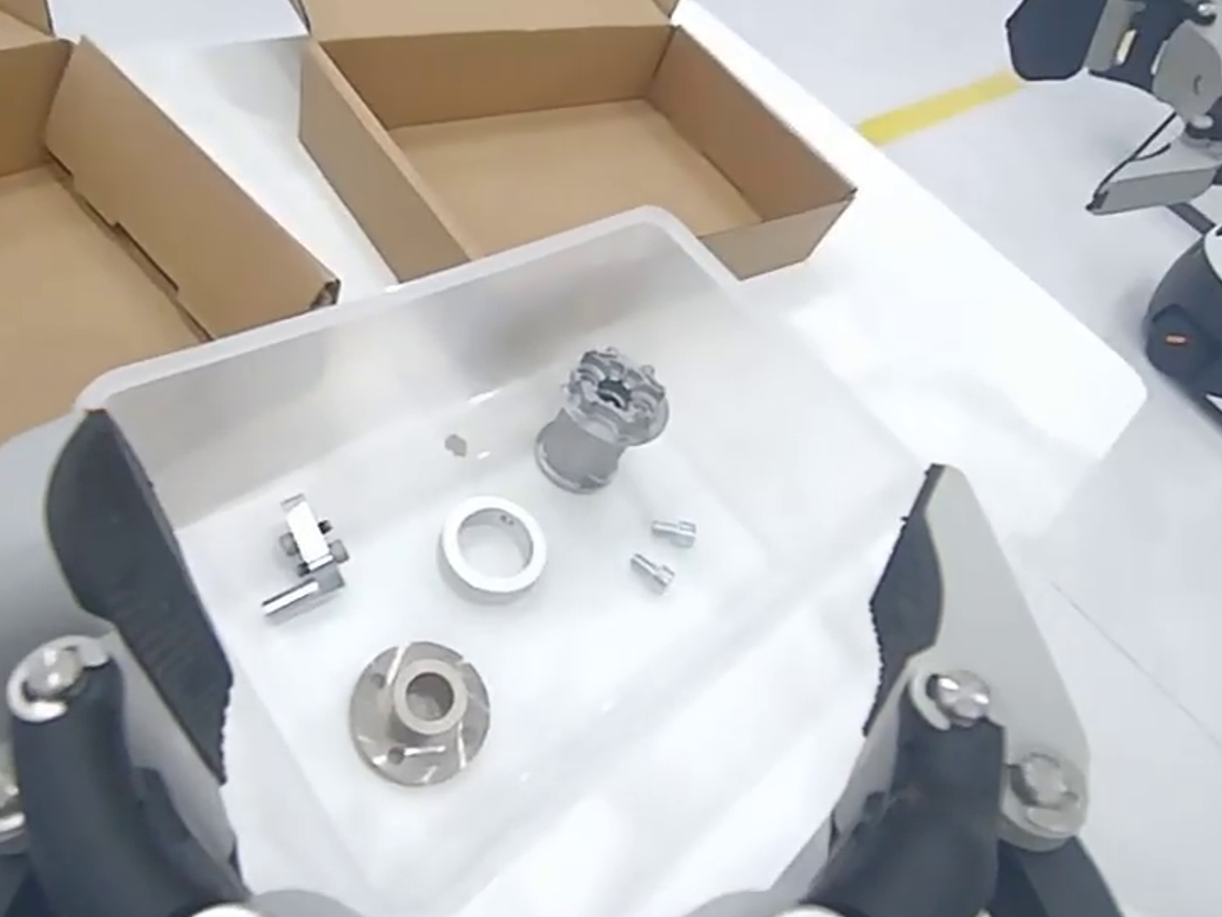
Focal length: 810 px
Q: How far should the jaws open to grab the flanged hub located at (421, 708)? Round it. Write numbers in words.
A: six centimetres
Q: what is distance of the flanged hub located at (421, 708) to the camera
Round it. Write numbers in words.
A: thirty-three centimetres
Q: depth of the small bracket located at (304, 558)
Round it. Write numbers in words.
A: thirty-four centimetres
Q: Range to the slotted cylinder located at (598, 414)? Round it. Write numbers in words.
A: thirty-nine centimetres
